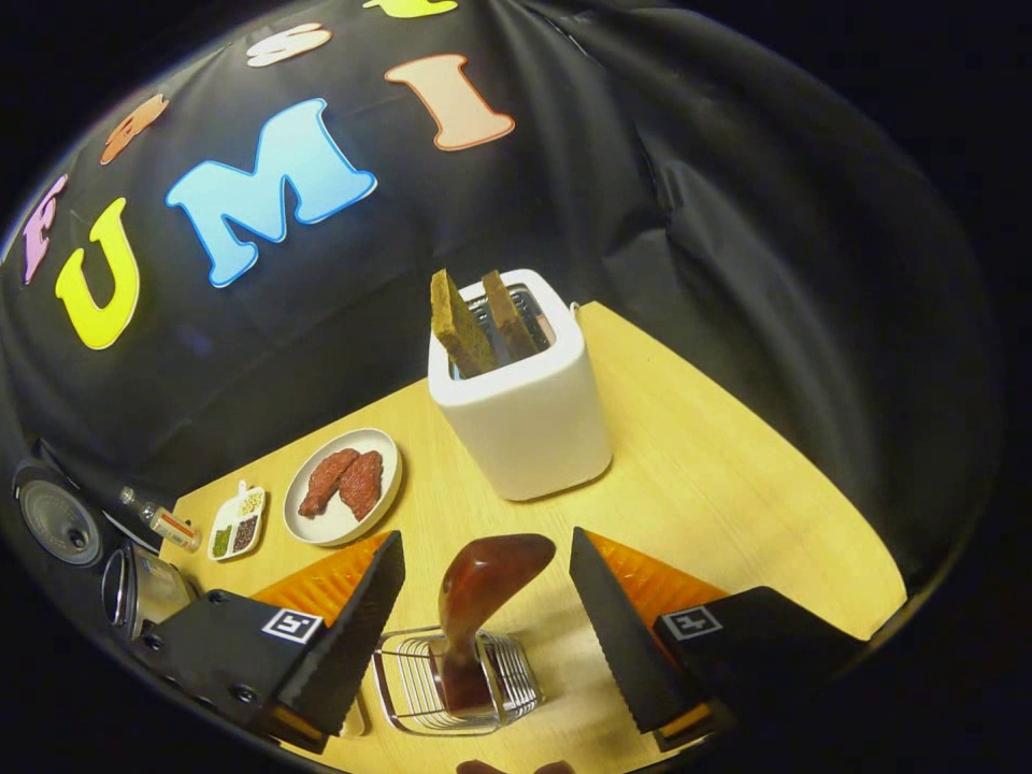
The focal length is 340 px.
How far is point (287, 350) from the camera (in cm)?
56.9
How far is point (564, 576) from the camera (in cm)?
24.6
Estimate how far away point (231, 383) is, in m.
0.554
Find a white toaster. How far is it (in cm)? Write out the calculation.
Position in the image: (524, 412)
Edges: (442, 411), (589, 362)
Apparent span = √((589 - 442)² + (411 - 362)²) = 155 px
Physical span ≈ 11.2 cm
Distance from the camera = focal length × physical span / apparent span = 340 × 11.2 / 155 = 24.6 cm
